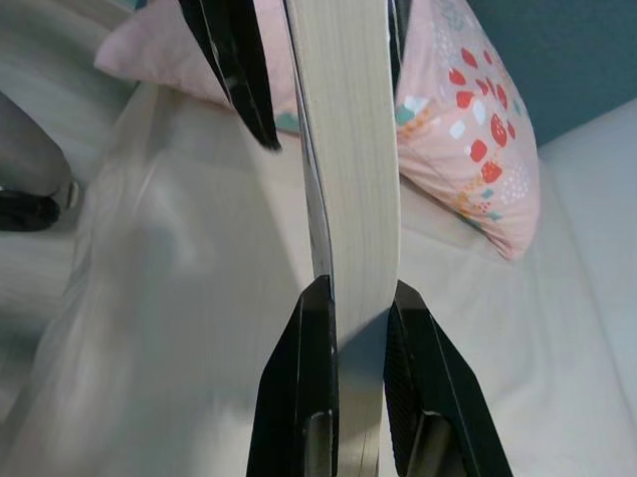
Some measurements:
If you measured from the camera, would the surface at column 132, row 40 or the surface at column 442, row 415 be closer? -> The surface at column 442, row 415
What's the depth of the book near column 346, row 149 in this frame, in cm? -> 7.3 cm
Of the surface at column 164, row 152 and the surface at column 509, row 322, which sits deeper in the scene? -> The surface at column 509, row 322
